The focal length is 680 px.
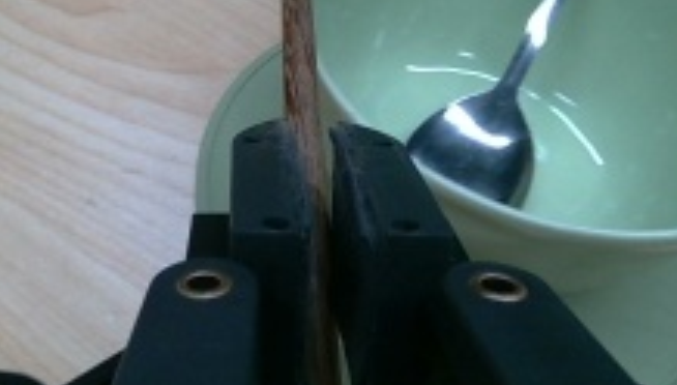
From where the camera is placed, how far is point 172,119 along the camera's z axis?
0.717ft

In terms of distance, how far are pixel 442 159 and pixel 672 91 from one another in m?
0.07

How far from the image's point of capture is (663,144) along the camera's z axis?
201 mm

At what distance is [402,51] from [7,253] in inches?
5.31

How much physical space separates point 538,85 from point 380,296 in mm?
168

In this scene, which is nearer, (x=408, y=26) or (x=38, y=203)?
(x=38, y=203)

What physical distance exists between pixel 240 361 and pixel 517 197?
13.8cm

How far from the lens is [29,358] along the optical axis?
167 mm

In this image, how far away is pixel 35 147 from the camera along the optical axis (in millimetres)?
204

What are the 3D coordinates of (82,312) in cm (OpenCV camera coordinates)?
(-6.9, 3.2, 17.7)

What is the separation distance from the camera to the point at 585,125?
0.729ft

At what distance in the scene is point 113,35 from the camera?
23.7cm

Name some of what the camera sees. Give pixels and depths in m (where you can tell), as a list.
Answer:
- thin dark wooden chopstick [293,4]
- pale green bowl [597,20]: 0.212 m
- metal spoon [535,48]: 0.198 m

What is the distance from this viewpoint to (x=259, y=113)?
0.22 m

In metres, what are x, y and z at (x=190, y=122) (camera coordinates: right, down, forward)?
(-0.049, -0.023, 0.219)

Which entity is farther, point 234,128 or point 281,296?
point 234,128

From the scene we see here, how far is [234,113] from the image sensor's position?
8.57 inches

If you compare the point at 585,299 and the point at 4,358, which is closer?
the point at 4,358
